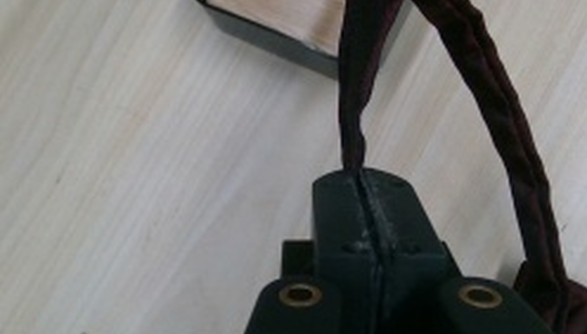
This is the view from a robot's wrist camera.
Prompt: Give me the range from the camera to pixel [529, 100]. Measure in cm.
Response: 23.4

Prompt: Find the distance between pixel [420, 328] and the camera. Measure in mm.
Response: 82

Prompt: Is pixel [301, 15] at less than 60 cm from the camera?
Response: Yep.

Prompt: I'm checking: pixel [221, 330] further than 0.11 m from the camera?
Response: Yep.

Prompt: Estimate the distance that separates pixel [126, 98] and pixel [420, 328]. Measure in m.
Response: 0.222

